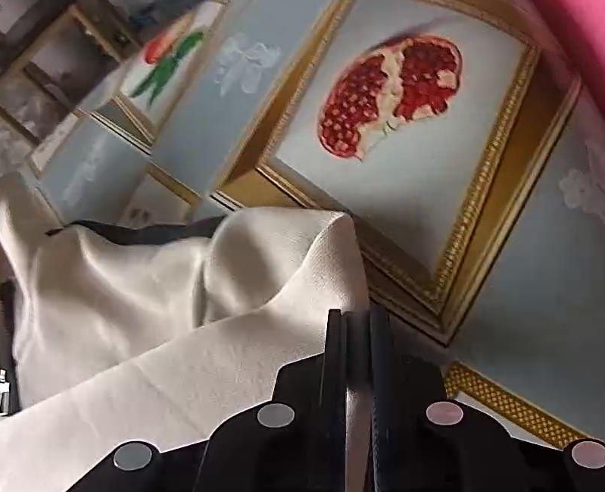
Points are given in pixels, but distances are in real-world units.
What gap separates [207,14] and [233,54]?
7.7 centimetres

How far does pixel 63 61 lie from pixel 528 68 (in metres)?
1.768

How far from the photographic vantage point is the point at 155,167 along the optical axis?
9.68 inches

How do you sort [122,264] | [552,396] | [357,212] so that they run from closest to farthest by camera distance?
[552,396] → [357,212] → [122,264]

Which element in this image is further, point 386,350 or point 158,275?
point 158,275

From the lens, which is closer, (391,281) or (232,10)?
(391,281)

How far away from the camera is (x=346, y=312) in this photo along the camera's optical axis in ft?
0.395

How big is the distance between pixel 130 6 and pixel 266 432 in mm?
1826

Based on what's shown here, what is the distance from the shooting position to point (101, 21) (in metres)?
1.046

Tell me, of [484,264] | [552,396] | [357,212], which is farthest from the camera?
[357,212]

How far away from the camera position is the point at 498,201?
12.3 cm

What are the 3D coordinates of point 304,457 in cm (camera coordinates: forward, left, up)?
(7.6, 0.0, -3.7)

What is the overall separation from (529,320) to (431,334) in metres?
0.026

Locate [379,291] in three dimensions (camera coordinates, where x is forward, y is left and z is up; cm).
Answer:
(13.4, -2.2, -1.3)

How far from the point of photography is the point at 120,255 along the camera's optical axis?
18.9cm

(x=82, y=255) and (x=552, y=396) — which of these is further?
(x=82, y=255)

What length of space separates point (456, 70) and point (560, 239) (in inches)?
2.86

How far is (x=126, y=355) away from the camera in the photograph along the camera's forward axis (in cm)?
17.9

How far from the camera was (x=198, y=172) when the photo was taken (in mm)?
218

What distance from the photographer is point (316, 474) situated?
72 millimetres

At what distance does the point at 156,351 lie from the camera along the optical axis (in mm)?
155

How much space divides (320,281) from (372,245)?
0.023 meters

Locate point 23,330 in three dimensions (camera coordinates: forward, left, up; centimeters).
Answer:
(21.5, 15.1, -4.8)
